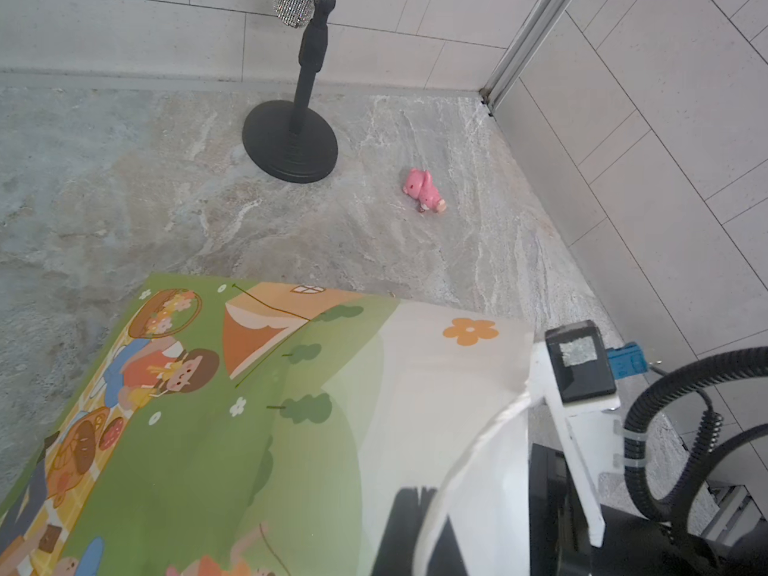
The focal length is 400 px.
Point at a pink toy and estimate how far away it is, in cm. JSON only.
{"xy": [420, 187], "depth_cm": 54.3}
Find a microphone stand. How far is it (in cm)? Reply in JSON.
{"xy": [289, 138], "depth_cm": 48.9}
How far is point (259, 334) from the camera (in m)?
0.227
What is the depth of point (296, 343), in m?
0.212
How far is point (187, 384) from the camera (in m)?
0.220
